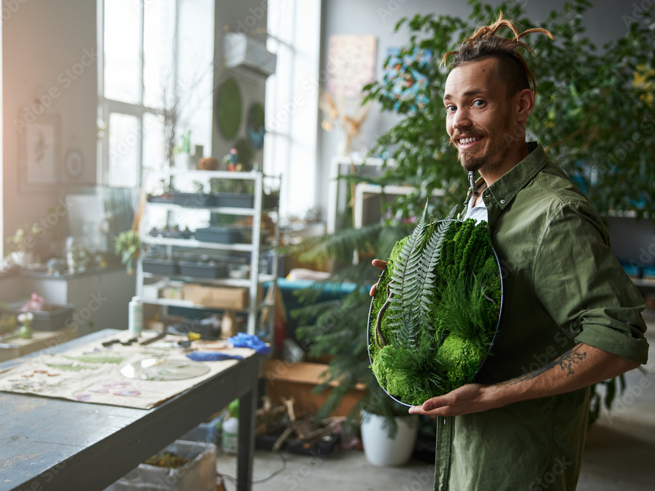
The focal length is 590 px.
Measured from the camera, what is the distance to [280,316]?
4.25 m

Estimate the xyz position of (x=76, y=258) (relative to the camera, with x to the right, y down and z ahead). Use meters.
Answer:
(-1.47, 0.08, 3.53)

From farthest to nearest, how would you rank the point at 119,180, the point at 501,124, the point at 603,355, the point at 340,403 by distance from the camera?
the point at 119,180, the point at 340,403, the point at 501,124, the point at 603,355

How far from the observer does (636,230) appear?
805cm

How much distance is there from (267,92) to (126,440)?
259 inches

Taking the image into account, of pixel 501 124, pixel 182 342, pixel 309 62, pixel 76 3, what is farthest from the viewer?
pixel 309 62

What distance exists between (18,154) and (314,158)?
5.70m

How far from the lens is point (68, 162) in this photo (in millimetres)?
3795

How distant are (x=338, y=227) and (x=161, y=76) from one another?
6.06 ft

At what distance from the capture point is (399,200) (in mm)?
2917

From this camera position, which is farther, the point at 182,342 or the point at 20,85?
the point at 20,85

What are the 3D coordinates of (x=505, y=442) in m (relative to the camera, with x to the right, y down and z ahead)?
(0.34, 0.37, 1.11)

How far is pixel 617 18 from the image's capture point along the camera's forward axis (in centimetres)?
785

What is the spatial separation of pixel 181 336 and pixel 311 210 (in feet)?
20.5

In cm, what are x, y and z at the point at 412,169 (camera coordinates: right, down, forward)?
(41, -36, 284)

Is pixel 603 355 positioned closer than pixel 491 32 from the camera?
Yes

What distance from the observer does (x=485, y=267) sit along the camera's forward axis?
1.06 meters

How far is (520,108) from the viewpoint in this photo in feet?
3.88

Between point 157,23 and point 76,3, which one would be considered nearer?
point 76,3

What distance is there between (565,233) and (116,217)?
3469mm

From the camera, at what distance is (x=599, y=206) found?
291cm

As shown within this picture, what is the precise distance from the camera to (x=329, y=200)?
8.92 m

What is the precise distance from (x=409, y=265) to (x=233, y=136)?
539 cm
